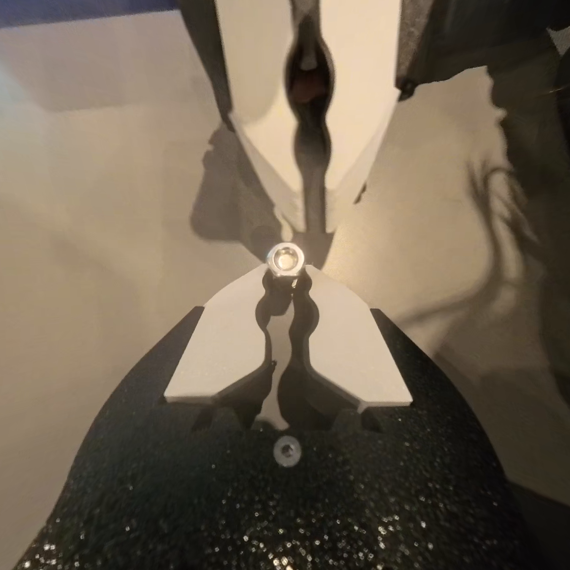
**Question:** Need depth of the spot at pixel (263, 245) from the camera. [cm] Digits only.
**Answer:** 15

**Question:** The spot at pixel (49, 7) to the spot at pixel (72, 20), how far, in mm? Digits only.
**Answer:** 26

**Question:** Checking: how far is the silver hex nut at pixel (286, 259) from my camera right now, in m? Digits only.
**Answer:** 0.12

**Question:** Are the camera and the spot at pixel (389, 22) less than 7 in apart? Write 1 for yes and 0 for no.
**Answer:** 1

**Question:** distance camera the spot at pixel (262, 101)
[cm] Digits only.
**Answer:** 9

